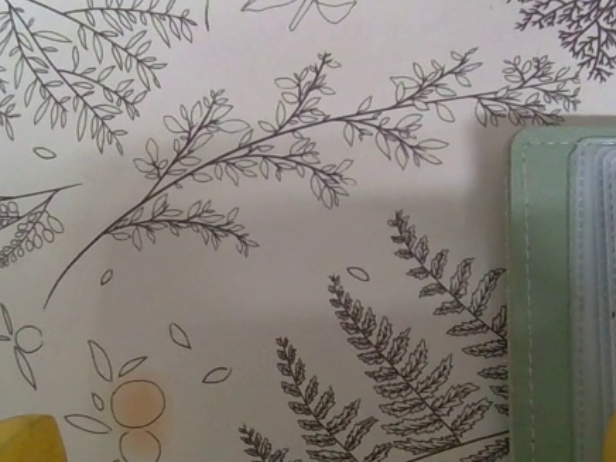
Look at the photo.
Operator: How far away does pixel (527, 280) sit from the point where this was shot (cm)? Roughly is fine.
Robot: About 12 centimetres.
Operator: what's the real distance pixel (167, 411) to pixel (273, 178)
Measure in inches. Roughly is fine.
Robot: About 2 inches.
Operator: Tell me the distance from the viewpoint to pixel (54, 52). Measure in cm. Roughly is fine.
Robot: About 14 centimetres.
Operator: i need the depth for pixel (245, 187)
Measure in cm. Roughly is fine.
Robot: About 13 centimetres.
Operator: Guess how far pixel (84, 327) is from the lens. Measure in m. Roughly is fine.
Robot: About 0.13 metres.
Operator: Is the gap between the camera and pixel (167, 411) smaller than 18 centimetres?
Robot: Yes.
